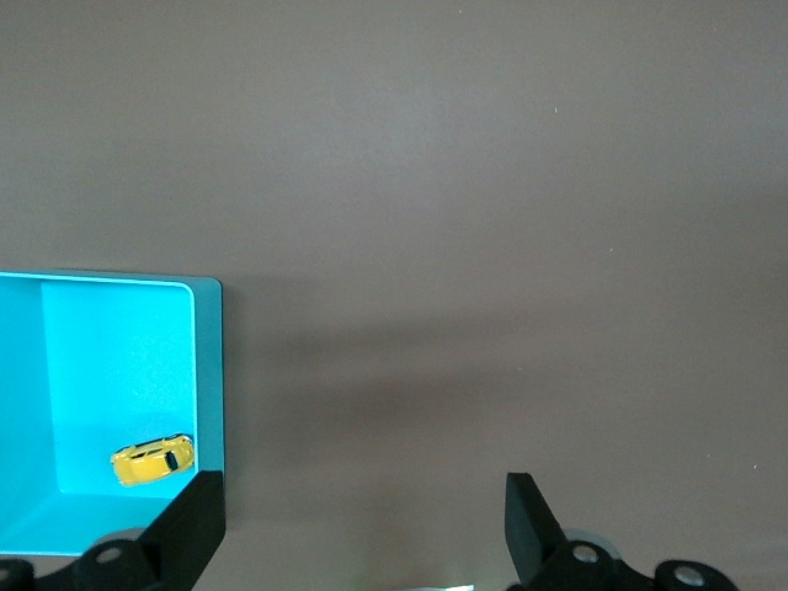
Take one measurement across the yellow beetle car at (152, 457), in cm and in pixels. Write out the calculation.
Actual size ~ 4.7 cm
Edge pixels: (149, 441), (158, 478)
Size in pixels = sqrt((158 - 149)**2 + (478 - 441)**2) = 38 px
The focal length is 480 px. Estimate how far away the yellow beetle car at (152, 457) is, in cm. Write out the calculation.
Distance from the camera = focal length * actual size / size in pixels = 480 * 4.7 / 38 = 59.4 cm
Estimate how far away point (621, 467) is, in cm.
63.4
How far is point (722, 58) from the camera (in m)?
0.532
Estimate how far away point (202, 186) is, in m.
0.562
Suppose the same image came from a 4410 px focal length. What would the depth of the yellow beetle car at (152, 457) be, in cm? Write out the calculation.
Distance from the camera = focal length * actual size / size in pixels = 4410 * 4.7 / 38 = 545.4 cm
